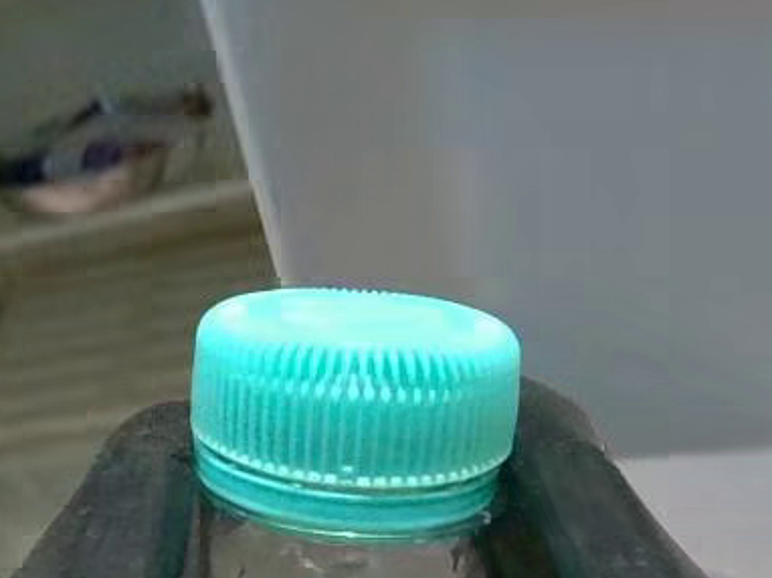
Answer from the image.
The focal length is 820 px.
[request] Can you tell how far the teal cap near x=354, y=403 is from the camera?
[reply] 65 mm
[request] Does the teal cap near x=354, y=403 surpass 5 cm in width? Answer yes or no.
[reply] No
